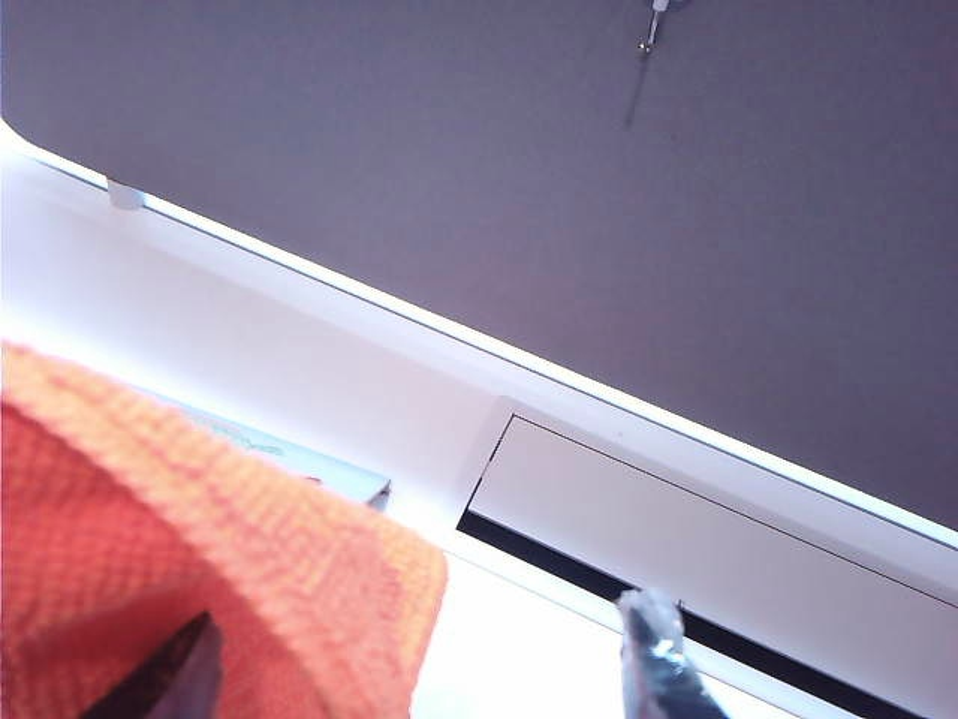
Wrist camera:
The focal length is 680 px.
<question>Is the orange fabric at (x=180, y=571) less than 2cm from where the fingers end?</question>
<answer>no</answer>
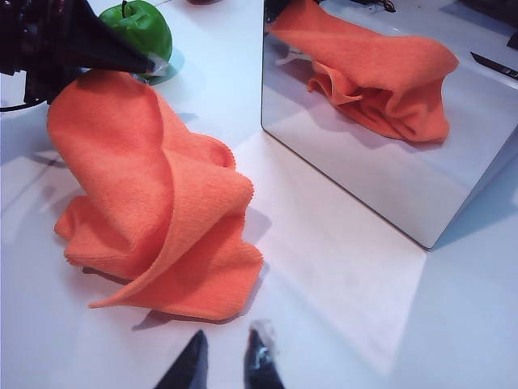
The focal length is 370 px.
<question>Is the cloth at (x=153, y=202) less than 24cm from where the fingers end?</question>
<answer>yes</answer>
